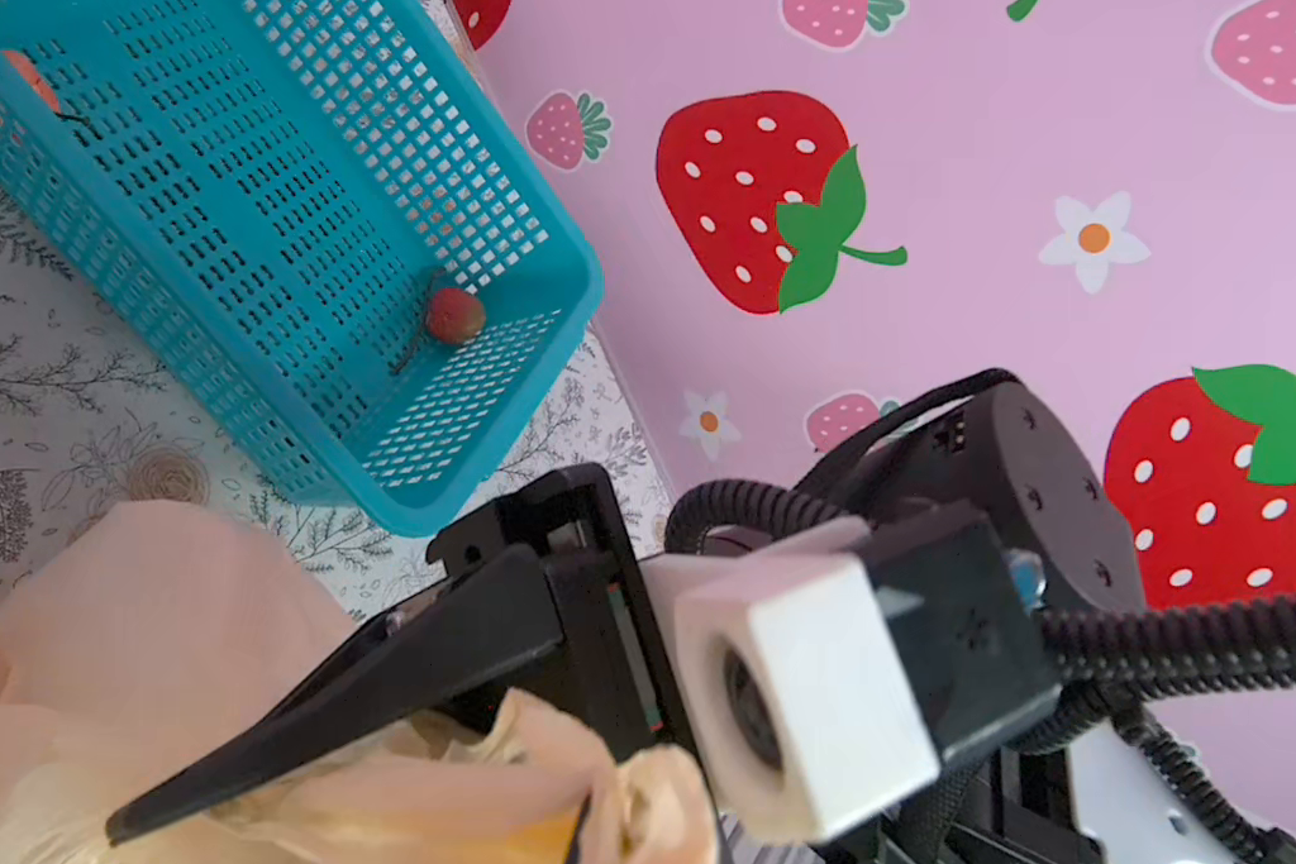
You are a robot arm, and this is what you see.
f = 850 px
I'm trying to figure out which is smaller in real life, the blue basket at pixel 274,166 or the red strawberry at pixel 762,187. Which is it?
the red strawberry
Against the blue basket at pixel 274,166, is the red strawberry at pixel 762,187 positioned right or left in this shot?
right
